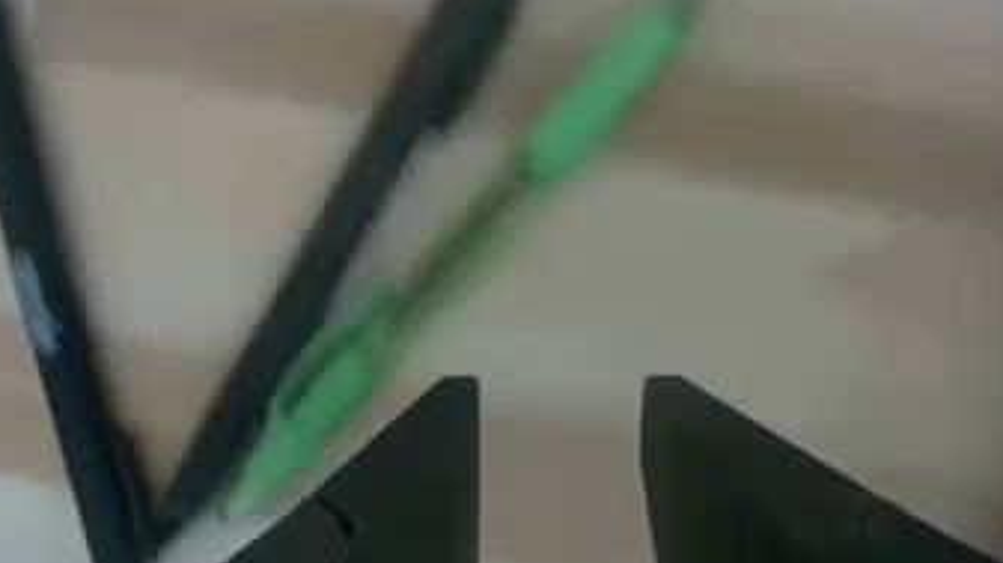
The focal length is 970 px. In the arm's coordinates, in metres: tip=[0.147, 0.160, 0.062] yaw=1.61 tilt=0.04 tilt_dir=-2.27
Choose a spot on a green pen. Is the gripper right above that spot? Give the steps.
Green pen: pixel (468, 242)
Spot straight below the gripper: (536, 209)
Offset right in the image ≈ -0.013 m
Offset up in the image ≈ -0.006 m
Image right, in the arm's axes = (cos(yaw), sin(yaw)) = (cos(1.61), sin(1.61)) = (-0.039, 0.999)
Image up, in the arm's axes = (-sin(yaw), cos(yaw)) = (-0.999, -0.039)
Move = offset right · image right + offset up · image up = -0.013 · (-0.039, 0.999) + (-0.006) · (-0.999, -0.039) = (0.007, -0.013) m
New position = tip + move = (0.147, 0.160) + (0.007, -0.013) = (0.154, 0.147) m
Length of the move = √(0.007² + (-0.013)²) = 0.015 m
Lined up (within 0.02 m)? 0.015 < 0.02, so yes
